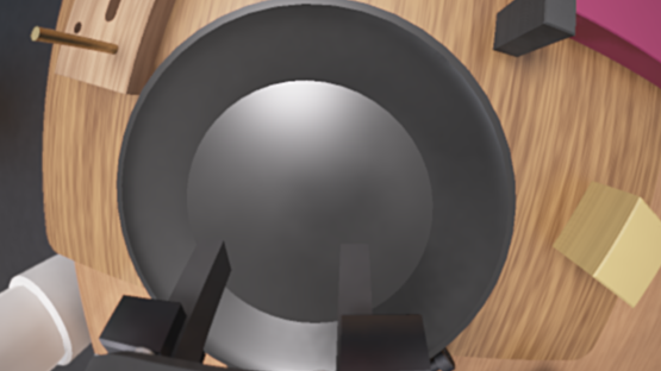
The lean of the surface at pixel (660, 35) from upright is 90 deg.
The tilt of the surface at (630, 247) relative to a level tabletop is 0 deg.
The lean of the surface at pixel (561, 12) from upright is 90 deg.
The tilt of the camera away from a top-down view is 12 deg.
